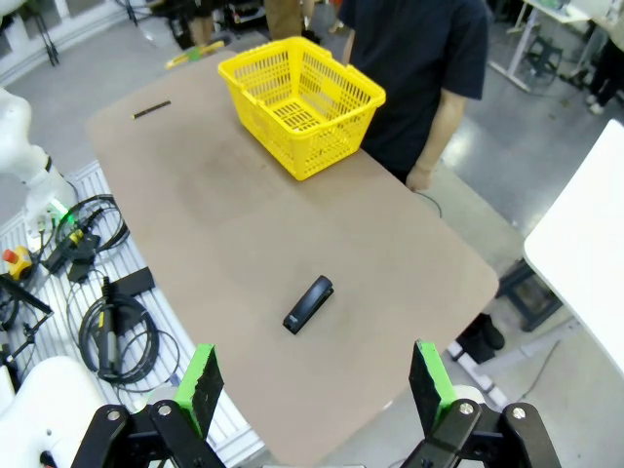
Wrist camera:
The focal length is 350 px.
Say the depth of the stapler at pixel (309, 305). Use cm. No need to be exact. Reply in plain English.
The stapler at pixel (309, 305) is at a depth of 63 centimeters.

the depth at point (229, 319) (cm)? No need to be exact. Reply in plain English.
Point (229, 319) has a depth from the camera of 66 centimeters.

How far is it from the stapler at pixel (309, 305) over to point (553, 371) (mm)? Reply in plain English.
A straight line from the stapler at pixel (309, 305) to point (553, 371) would be 1655 millimeters long.

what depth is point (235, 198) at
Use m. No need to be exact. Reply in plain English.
In camera coordinates, point (235, 198) has a depth of 0.80 meters.

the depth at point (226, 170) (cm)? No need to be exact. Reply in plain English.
From the lens, point (226, 170) is about 85 centimeters away.

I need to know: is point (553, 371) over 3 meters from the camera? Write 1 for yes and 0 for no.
0

